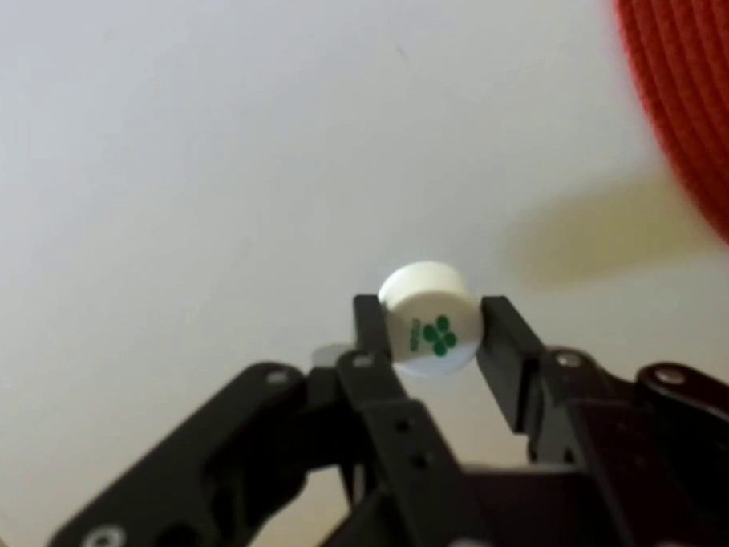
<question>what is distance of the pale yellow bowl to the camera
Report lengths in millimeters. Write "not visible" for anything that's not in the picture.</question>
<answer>not visible</answer>
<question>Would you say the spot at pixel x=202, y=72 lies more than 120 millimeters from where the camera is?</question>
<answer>yes</answer>
